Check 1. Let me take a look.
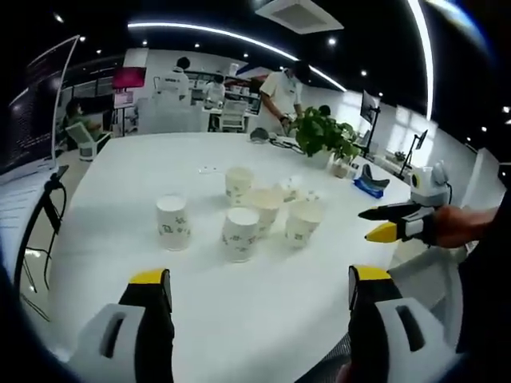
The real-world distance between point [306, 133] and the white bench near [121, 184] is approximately 83.5 cm.
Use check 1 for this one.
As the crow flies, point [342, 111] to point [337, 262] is 614.0 cm.
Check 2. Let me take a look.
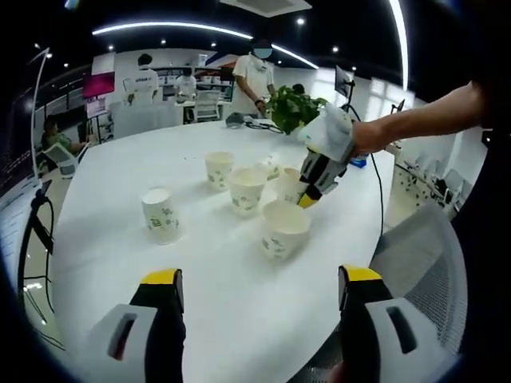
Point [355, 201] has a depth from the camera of 47.2 cm.
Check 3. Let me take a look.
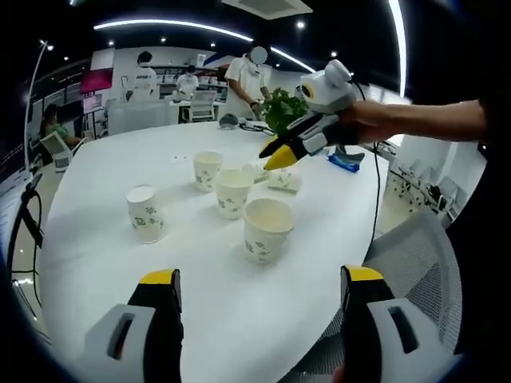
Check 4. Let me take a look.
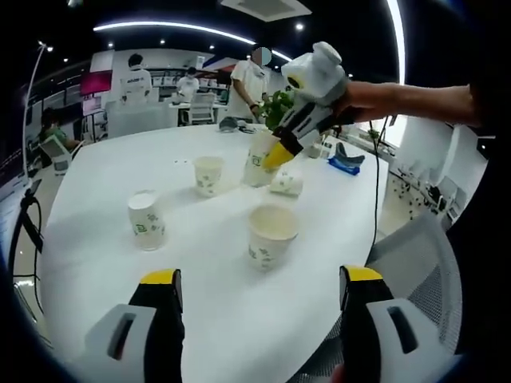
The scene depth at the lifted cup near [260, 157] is 26.5 cm.
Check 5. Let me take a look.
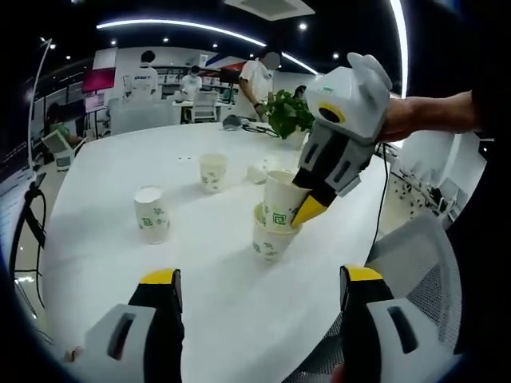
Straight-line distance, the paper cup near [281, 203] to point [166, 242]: 21.6 cm.
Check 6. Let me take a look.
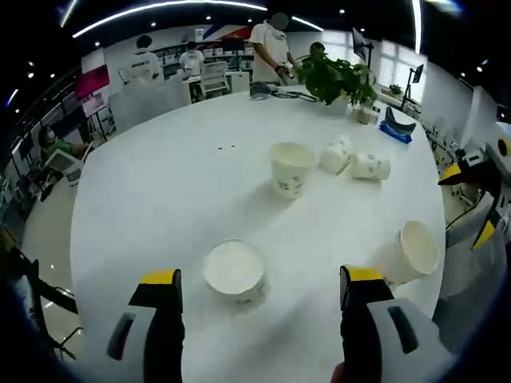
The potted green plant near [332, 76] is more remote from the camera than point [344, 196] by 20.3 cm.
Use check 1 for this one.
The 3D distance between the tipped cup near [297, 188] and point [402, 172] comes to 298.7 cm.
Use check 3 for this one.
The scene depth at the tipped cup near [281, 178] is 45.4 cm.
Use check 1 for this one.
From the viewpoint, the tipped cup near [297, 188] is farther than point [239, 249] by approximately 21.4 cm.
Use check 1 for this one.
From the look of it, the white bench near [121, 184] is 38.8 cm from the camera.
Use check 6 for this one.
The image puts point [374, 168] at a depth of 30.9 cm.
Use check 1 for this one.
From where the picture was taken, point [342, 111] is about 493.1 cm away.
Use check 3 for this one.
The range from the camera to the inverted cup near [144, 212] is 21.7 cm.
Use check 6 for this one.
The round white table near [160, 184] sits 33.6 cm from the camera.
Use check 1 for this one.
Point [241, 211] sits 27.8 cm from the camera.
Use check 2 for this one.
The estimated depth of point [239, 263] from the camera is 26.0 cm.
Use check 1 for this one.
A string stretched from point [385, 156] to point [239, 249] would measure 454.5 cm.
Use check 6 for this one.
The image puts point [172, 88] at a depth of 70.2 cm.
